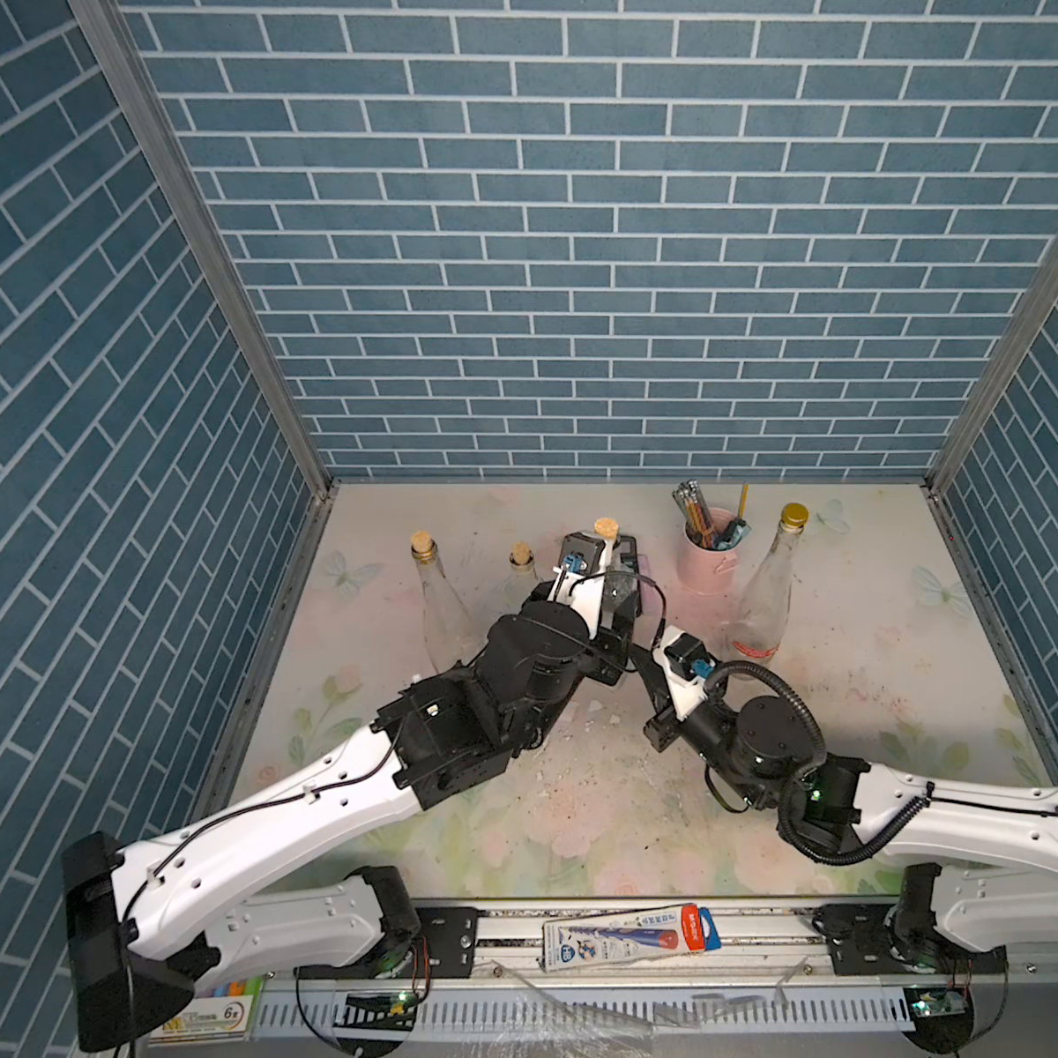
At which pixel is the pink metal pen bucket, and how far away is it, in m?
(704, 572), 1.014 m
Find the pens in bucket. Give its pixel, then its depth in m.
(700, 528), 1.010 m
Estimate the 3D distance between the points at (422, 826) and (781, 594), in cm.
55.2
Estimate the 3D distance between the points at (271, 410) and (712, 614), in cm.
82.0
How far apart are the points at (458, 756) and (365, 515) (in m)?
0.833
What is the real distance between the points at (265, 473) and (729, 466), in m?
0.826
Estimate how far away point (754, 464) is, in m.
1.250
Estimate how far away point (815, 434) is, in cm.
119.0
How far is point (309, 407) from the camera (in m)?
1.137
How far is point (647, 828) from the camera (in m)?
0.844
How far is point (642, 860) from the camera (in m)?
0.817
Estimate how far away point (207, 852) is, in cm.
41.9
